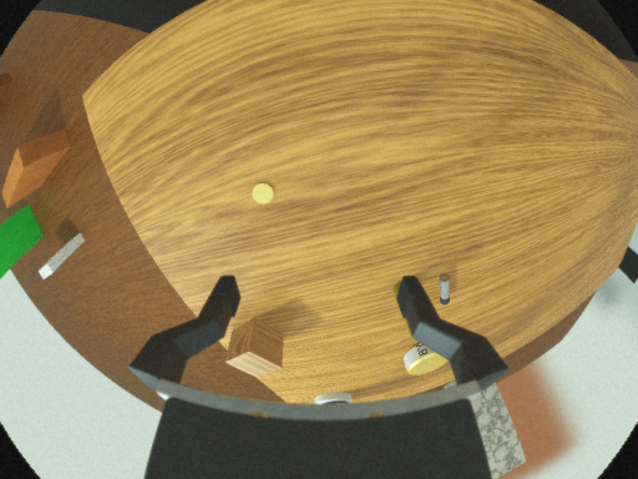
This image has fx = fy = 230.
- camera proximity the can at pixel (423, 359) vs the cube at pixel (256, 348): the cube
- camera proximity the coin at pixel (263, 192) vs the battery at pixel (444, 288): the coin
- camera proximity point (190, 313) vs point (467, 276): point (467, 276)
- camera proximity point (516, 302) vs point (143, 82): point (143, 82)
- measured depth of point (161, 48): 112 mm
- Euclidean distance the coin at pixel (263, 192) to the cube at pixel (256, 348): 183 mm
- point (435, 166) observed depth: 186 mm
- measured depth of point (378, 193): 200 mm
